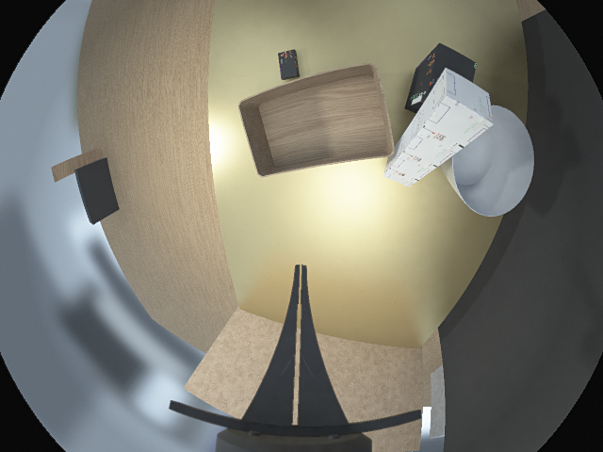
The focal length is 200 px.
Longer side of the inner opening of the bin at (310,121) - 21.1 cm
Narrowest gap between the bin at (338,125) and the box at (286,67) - 2.3 cm
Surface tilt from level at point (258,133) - 90 degrees
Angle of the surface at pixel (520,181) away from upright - 5 degrees
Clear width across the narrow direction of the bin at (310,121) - 13.0 cm
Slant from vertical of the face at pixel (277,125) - 90 degrees
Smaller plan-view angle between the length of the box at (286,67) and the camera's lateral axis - 83 degrees
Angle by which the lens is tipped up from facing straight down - 33 degrees
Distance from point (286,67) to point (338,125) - 14.0 cm
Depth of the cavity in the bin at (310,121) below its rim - 6.6 cm
